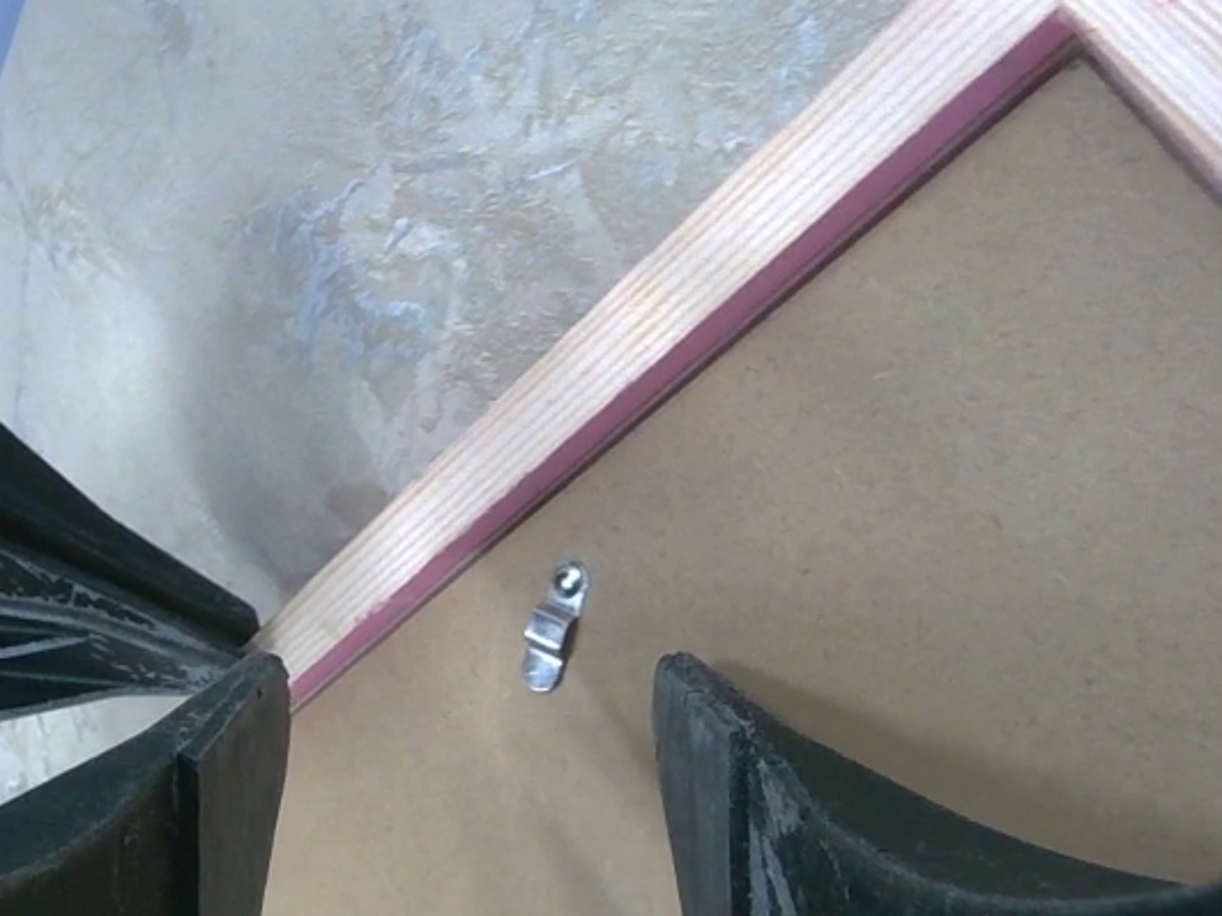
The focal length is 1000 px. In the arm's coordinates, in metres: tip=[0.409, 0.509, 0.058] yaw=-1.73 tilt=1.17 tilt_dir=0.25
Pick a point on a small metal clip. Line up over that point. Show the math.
Small metal clip: at (546, 634)
Going straight down, the gripper lands at: (593, 671)
Offset right in the picture ≈ -0.007 m
Offset up in the picture ≈ 0.006 m
Picture right, in the arm's axes = (cos(yaw), sin(yaw)) = (cos(-1.73), sin(-1.73)) = (-0.159, -0.987)
Picture up, in the arm's axes = (-sin(yaw), cos(yaw)) = (0.987, -0.159)
Move = offset right × picture right + offset up × picture up = -0.007 × (-0.159, -0.987) + 0.006 × (0.987, -0.159) = (0.007, 0.006) m
Goal = tip + move = (0.409, 0.509) + (0.007, 0.006) = (0.416, 0.515) m
Distance to move = √(0.007² + 0.006²) = 0.009 m
Lined up before the move (within 0.02 m)? 0.009 < 0.02, so yes
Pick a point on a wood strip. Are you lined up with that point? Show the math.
Wood strip: at (967, 51)
Going straight down, the gripper lands at: (593, 671)
Offset right in the picture ≈ 0.068 m
Offset up in the picture ≈ 0.079 m
Picture right, in the arm's axes = (cos(yaw), sin(yaw)) = (cos(-1.73), sin(-1.73)) = (-0.159, -0.987)
Picture up, in the arm's axes = (-sin(yaw), cos(yaw)) = (0.987, -0.159)
Move = offset right × picture right + offset up × picture up = 0.068 × (-0.159, -0.987) + 0.079 × (0.987, -0.159) = (0.067, -0.080) m
Goal = tip + move = (0.409, 0.509) + (0.067, -0.080) = (0.476, 0.429) m
Distance to move = √(0.067² + (-0.080)²) = 0.104 m
Lined up (within 0.02 m)? 0.104 ≥ 0.02, so no
